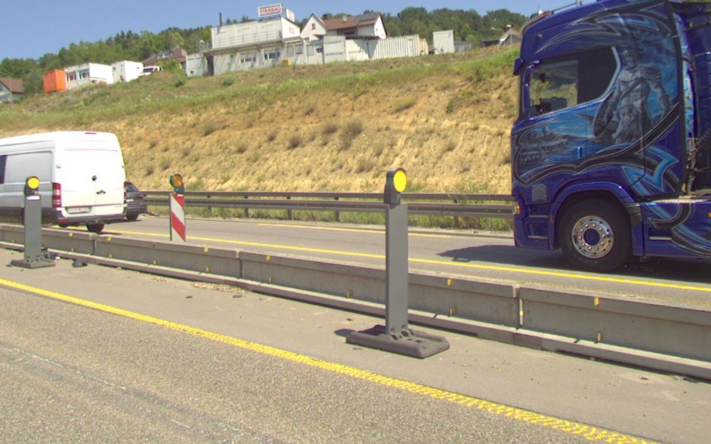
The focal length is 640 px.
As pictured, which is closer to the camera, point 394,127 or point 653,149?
point 653,149

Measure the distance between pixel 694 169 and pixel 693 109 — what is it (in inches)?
29.8

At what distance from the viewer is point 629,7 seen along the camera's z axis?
893 cm

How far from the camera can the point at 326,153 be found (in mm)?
27218

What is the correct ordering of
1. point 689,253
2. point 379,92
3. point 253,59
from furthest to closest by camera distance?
1. point 253,59
2. point 379,92
3. point 689,253

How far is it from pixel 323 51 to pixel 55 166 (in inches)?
2301

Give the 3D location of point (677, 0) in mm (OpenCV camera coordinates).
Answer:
(4241, -2842, 8497)

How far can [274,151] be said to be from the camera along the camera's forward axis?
2960cm

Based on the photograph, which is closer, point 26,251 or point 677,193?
point 677,193

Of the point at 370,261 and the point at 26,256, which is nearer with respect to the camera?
the point at 370,261

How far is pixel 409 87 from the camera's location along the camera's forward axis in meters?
29.2

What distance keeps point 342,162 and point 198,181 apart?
328 inches

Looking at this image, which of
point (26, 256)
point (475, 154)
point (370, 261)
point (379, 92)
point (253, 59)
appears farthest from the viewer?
point (253, 59)

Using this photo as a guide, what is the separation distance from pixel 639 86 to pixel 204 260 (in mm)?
6425

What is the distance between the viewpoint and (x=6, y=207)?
54.0 feet

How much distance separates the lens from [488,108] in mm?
24706

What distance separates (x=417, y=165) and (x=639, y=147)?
571 inches

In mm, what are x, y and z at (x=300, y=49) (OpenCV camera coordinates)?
(-6357, -18989, 71449)

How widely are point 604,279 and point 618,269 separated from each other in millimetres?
619

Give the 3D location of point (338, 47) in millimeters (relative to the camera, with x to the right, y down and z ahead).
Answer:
(-1968, -18820, 70107)

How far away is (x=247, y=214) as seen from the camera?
2131cm

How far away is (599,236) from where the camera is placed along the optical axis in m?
9.42

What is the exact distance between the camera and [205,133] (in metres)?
34.9
